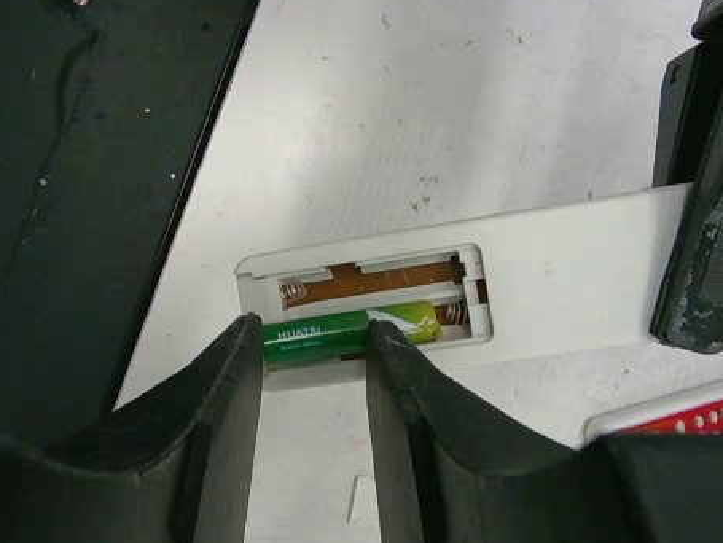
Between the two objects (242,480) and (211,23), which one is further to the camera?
(211,23)

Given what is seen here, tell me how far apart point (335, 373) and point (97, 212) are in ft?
0.645

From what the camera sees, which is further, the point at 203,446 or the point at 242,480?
the point at 242,480

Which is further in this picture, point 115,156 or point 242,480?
point 115,156

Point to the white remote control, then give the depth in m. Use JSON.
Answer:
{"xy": [567, 274], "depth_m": 0.147}

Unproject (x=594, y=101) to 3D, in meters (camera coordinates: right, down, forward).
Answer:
(0.136, -0.100, 0.371)

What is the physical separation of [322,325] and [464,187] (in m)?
0.218

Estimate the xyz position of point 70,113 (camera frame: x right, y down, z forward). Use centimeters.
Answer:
(-14.1, -7.6, 29.4)

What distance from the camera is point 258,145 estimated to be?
32.0 centimetres

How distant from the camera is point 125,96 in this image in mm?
301

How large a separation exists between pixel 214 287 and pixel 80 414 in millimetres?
90

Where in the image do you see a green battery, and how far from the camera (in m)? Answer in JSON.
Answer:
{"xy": [343, 336], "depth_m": 0.151}

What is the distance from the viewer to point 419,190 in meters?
0.344

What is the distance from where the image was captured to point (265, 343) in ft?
0.493

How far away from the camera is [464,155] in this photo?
35.0 cm

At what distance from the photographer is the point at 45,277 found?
29.3 centimetres

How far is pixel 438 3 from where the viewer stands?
34.3 centimetres

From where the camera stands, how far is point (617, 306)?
0.482 ft

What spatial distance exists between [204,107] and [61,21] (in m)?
0.078
